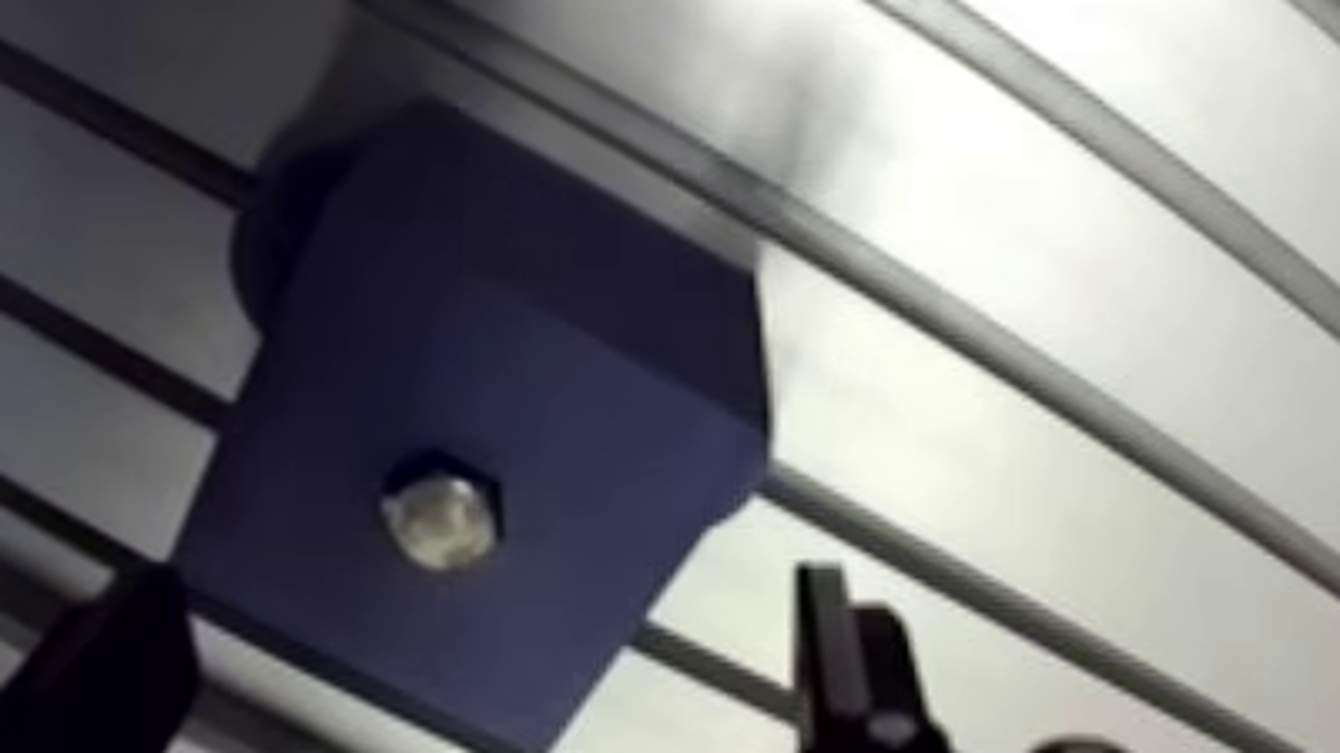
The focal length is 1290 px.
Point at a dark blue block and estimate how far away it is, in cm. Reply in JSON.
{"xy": [510, 332], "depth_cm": 18.3}
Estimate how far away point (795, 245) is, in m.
0.26
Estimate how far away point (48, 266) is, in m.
0.25
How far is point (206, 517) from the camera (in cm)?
19.6
